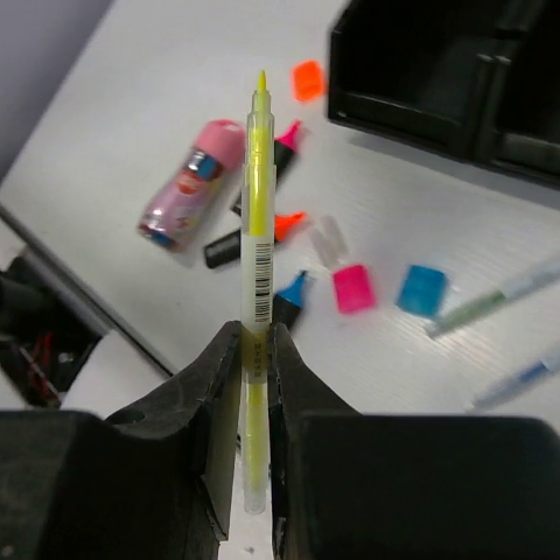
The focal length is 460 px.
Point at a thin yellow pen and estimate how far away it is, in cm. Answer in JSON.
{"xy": [258, 212], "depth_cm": 13.1}
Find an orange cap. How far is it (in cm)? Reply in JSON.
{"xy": [307, 72], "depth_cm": 41.4}
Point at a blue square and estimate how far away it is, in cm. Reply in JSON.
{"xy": [424, 286], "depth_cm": 30.9}
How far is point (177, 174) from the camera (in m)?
0.42
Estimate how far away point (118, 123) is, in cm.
55.2
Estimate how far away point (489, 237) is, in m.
0.31
